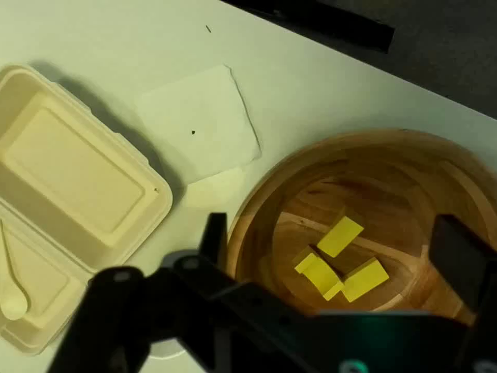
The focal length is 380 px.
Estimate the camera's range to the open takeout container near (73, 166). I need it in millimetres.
483

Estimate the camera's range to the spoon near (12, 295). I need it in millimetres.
514

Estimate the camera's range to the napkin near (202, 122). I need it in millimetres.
469

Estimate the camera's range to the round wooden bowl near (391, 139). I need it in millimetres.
360

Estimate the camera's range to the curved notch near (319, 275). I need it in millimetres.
470

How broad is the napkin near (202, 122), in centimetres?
11.3

